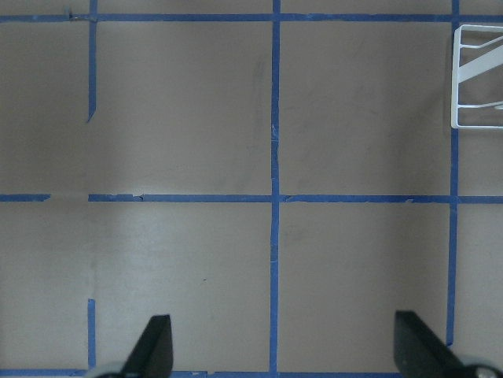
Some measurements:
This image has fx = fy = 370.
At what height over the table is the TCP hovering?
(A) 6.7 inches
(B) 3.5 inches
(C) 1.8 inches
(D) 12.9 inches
D
